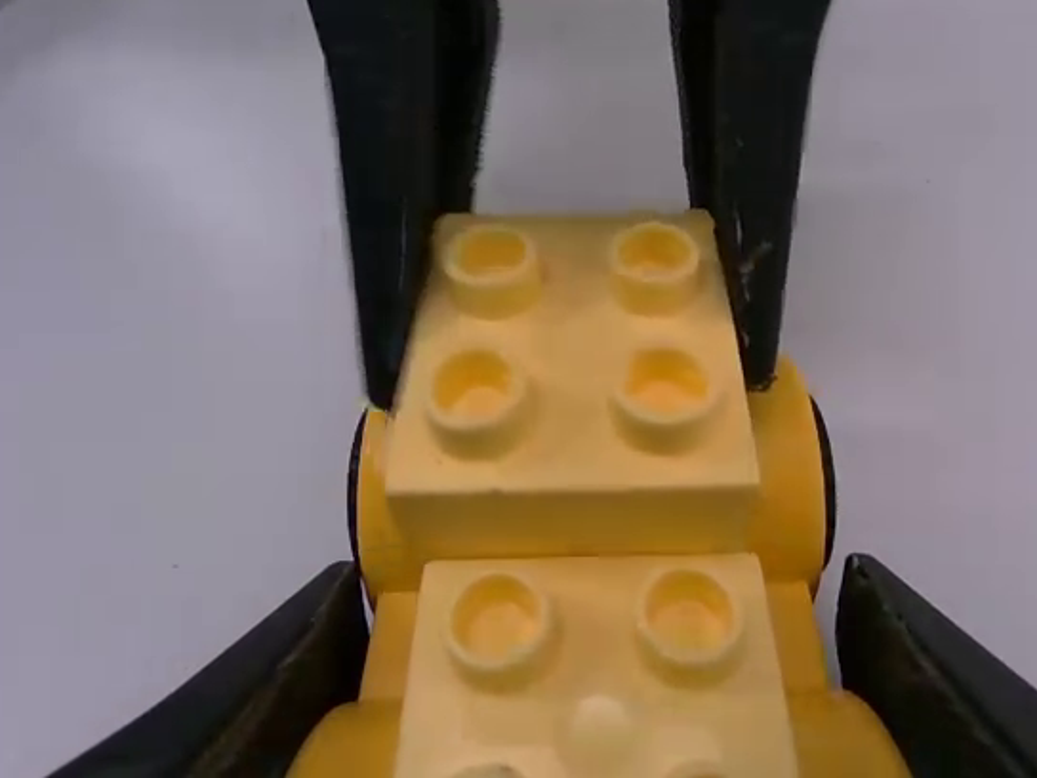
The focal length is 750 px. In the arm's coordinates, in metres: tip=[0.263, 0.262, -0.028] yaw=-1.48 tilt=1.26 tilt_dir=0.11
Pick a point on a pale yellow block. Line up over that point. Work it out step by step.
Pale yellow block: at (612, 668)
Spot straight below the gripper: (606, 603)
Offset right in the picture ≈ 0.002 m
Offset up in the picture ≈ -0.019 m
Picture right, in the arm's axes = (cos(yaw), sin(yaw)) = (cos(-1.48), sin(-1.48)) = (0.091, -0.996)
Picture up, in the arm's axes = (-sin(yaw), cos(yaw)) = (0.996, 0.091)
Move = offset right · picture right + offset up · picture up = 0.002 · (0.091, -0.996) + (-0.019) · (0.996, 0.091) = (-0.019, -0.004) m
Goal = tip + move = (0.263, 0.262) + (-0.019, -0.004) = (0.244, 0.258) m
Distance to move = √((-0.019)² + (-0.004)²) = 0.019 m
Lined up before moving (within 0.02 m)? 0.019 < 0.02, so yes
